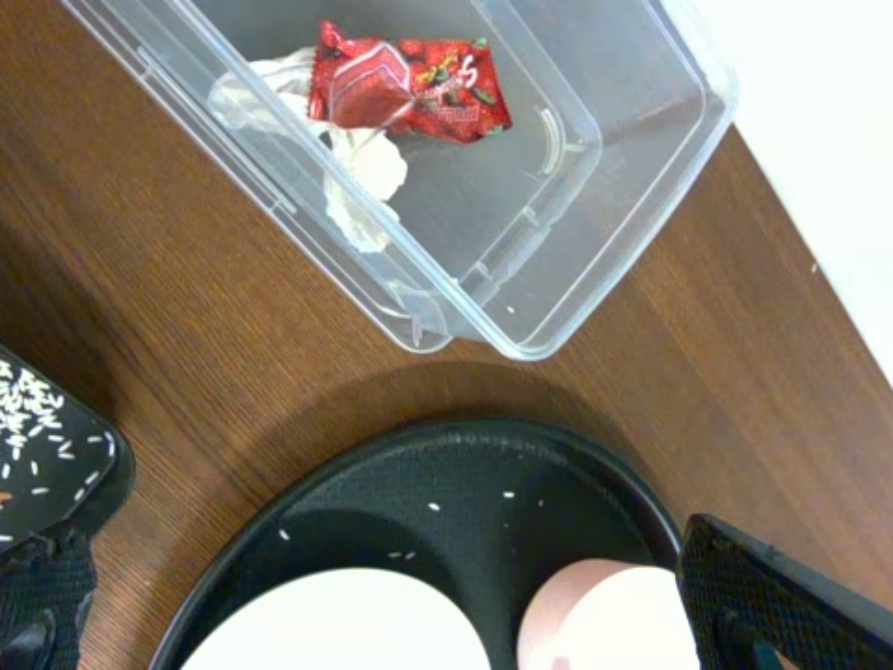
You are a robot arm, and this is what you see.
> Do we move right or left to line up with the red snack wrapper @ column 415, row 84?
Right
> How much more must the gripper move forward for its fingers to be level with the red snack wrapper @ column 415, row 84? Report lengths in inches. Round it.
11 inches
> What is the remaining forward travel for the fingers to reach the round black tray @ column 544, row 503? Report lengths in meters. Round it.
0.22 meters
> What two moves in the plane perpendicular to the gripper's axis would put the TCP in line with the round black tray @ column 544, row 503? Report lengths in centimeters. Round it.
Right 9 centimeters and down 18 centimeters
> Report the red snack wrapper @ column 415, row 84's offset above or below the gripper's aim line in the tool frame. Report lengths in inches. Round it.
Up 2 inches
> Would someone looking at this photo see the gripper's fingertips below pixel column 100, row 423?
Yes
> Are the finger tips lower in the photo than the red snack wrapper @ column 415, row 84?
Yes
